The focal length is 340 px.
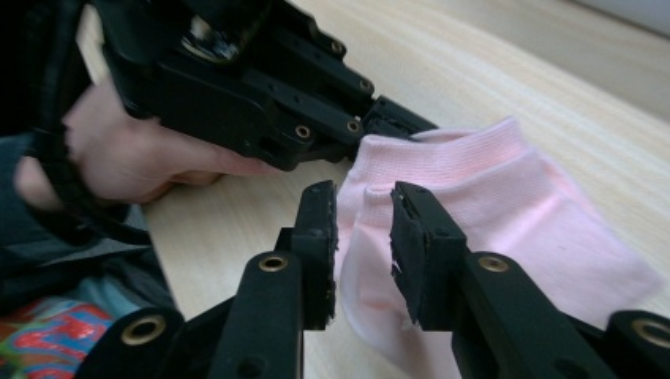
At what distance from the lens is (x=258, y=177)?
0.646 feet

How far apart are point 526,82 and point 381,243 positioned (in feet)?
0.42

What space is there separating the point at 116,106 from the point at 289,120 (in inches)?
3.02

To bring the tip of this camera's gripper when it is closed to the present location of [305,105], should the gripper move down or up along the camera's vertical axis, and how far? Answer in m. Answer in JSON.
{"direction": "up", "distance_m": 0.037}

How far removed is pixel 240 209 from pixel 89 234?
3.47 inches

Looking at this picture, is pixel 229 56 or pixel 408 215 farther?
pixel 229 56

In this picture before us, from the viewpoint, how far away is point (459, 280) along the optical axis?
0.07 meters

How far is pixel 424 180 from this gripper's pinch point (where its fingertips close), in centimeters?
2.7

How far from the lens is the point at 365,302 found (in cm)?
11.7

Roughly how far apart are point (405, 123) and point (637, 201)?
98mm

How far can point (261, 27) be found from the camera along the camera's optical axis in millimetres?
130

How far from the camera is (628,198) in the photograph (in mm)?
139

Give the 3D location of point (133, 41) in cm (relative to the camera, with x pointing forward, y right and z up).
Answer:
(10.1, -6.0, 4.4)

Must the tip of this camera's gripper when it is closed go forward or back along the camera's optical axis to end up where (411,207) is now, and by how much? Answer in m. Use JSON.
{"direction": "back", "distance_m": 0.029}

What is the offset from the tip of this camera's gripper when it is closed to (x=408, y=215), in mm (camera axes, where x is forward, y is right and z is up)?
(-30, 9, 0)

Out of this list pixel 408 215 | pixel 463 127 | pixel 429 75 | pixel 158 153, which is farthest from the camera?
pixel 429 75

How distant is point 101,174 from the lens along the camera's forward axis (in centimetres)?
15.9

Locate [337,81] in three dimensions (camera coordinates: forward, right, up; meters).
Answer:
(0.142, 0.001, 0.045)

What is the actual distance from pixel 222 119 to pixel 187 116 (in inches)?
0.49

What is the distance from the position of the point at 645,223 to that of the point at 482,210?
0.07 metres

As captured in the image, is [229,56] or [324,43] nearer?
[229,56]

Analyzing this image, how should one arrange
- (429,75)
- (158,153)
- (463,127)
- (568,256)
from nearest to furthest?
(568,256), (158,153), (463,127), (429,75)

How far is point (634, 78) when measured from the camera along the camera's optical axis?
0.532ft

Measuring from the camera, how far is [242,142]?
4.93 inches

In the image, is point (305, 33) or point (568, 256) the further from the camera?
point (305, 33)

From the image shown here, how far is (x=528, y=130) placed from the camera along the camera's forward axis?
6.48 inches

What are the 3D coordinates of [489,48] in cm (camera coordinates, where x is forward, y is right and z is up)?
(19.5, 8.8, 8.0)
